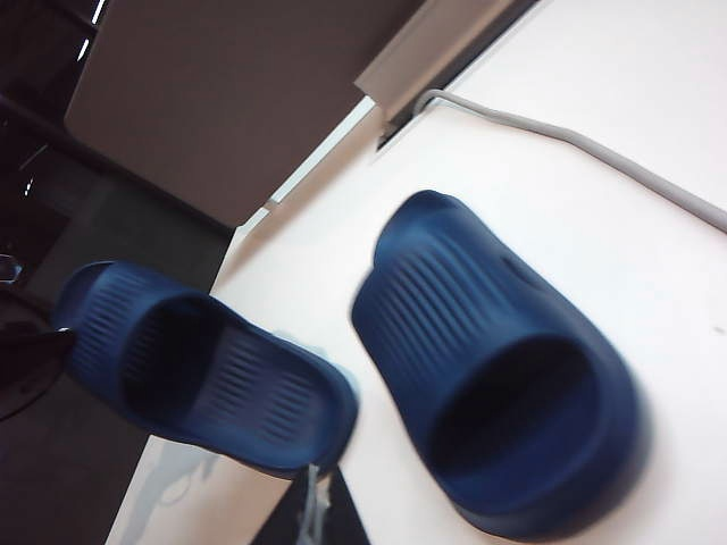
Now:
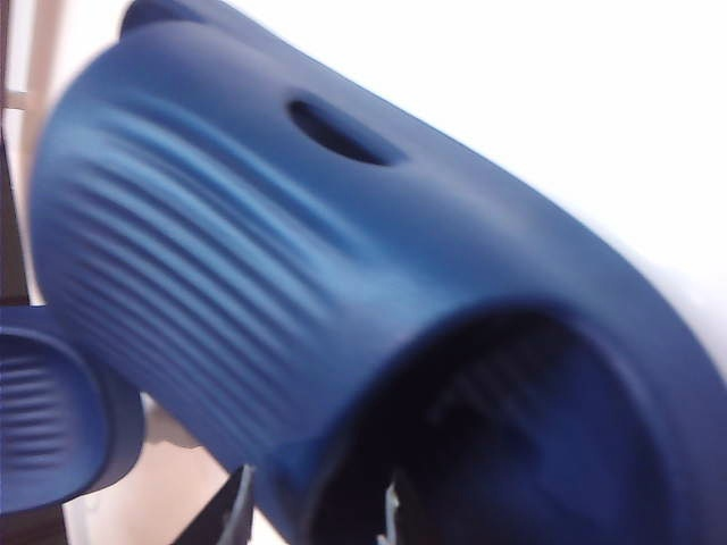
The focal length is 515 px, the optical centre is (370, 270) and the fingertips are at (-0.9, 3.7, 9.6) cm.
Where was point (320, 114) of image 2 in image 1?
[514, 265]
